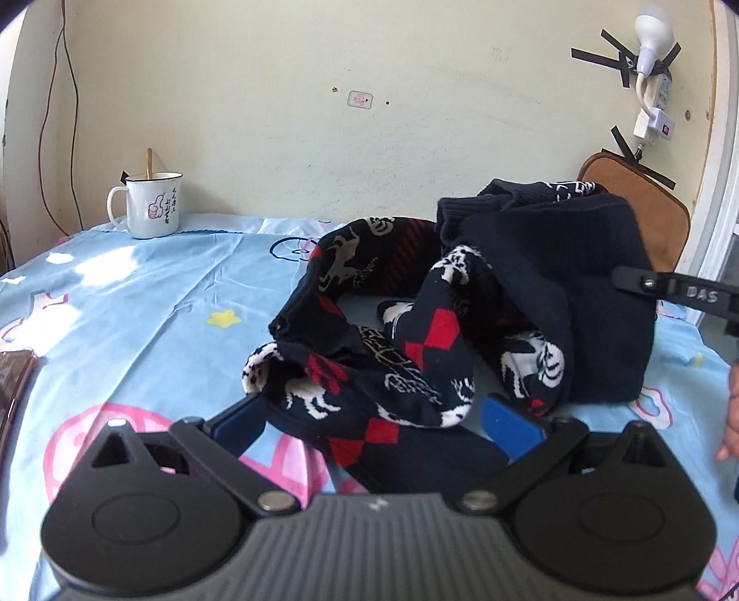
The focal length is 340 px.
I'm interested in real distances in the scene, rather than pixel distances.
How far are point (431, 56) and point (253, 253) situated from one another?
0.36 metres

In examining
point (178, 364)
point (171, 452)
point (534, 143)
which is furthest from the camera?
point (534, 143)

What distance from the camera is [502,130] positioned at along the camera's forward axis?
0.43m

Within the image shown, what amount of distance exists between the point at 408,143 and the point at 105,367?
0.45 m

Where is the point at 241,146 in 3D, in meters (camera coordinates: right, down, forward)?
(-0.198, -0.248, 0.428)

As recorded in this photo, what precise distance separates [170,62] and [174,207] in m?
0.24

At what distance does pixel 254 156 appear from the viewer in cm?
43.9

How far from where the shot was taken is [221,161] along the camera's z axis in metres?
0.44

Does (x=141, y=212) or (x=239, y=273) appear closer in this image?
(x=239, y=273)

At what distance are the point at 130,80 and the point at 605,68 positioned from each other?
0.78 m

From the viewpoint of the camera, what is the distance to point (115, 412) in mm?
152

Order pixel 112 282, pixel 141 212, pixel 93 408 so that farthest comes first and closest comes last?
pixel 141 212 > pixel 112 282 > pixel 93 408

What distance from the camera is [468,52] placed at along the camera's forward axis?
372 millimetres

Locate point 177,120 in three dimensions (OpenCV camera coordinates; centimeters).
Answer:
(-30.4, -29.7, 39.2)

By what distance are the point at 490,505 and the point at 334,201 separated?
48.2 centimetres

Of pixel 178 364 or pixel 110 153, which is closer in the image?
pixel 178 364

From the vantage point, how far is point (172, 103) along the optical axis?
1.233 ft

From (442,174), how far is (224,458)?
0.48 m

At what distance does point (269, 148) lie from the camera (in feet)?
1.43

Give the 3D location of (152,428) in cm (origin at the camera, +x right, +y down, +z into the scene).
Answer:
(-12.4, 6.1, 15.3)

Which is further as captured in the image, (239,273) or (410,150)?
(410,150)

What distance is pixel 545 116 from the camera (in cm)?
42.0

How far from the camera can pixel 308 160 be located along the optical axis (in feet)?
1.48
